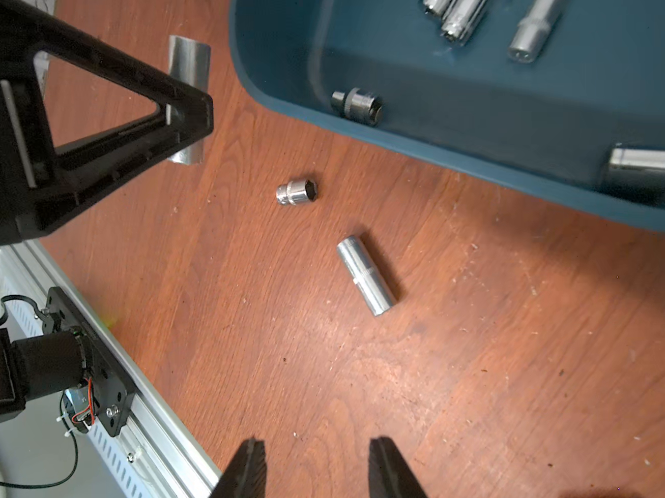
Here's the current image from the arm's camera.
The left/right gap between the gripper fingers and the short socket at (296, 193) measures 0.02 metres left.
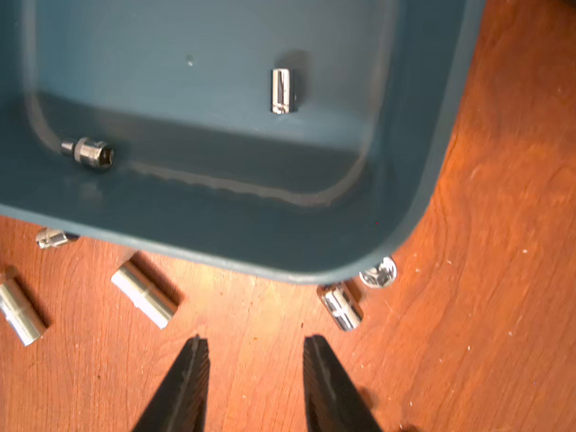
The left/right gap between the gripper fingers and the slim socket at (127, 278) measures 0.09 metres left.
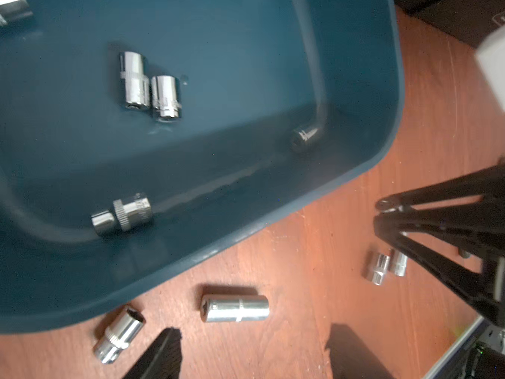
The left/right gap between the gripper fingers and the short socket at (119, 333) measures 0.08 metres left.
